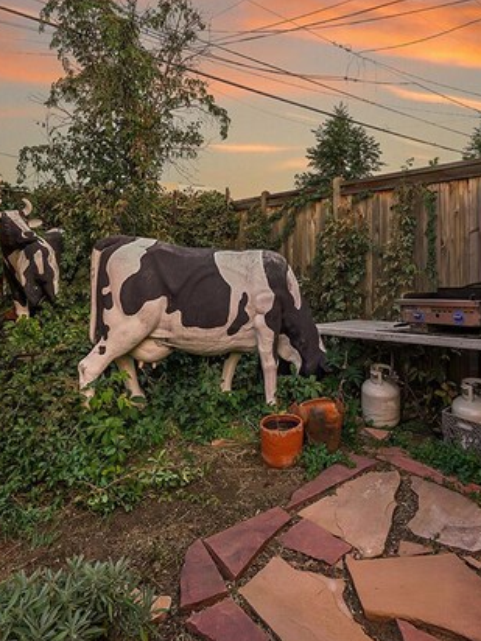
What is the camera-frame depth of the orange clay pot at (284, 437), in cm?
286.3
